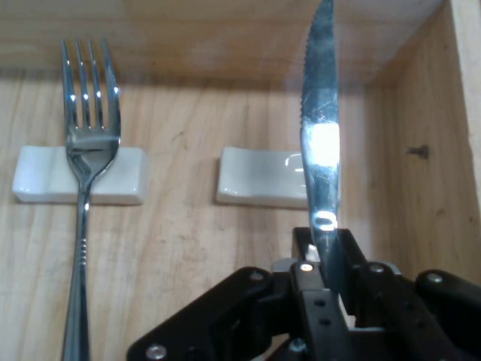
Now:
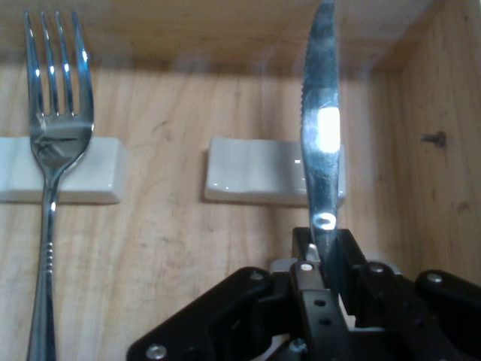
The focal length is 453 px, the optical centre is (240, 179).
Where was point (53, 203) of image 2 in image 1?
[87, 204]
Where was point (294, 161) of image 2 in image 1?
[296, 169]
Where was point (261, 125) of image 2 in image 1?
[267, 136]
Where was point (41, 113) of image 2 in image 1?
[75, 127]
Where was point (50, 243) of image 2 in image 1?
[84, 239]
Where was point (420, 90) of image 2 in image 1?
[410, 106]
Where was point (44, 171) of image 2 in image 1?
[78, 176]
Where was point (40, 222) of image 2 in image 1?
[75, 220]
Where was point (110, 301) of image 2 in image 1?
[135, 289]
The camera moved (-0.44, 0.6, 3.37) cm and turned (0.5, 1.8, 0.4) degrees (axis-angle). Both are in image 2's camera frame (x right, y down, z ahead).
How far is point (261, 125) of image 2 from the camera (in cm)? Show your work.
Same point in image 1: (267, 136)
Lens distortion: small
Corrected for the turn = (267, 136) rotated by (-0.5, -1.8, -0.4) degrees = (252, 140)
Parallax in y = 140 - 125 = 15 px
Pixels from centre = 140 - 179 = -39 px
Depth = (focal length * move down - pixels from centre * move ahead) / parallax = (453 * 0.6 - (-39) * 3.37) / 15 = (271.8 - (-131.43)) / 15 = 403.23 / 15 = 26.9 cm
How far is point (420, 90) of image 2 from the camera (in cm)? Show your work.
Same point in image 1: (410, 106)
Lens distortion: small
Corrected for the turn = (410, 106) rotated by (-0.5, -1.8, -0.4) degrees = (393, 110)
Parallax in x = 393 - 420 = -27 px
Pixels from centre = 393 - 240 = 153 px
Depth = (focal length * move right - pixels from centre * move ahead) / parallax = (453 * (-0.44) - 153 * 3.37) / (-27) = (-199.32 - 515.61) / (-27) = -714.93 / (-27) = 26.5 cm
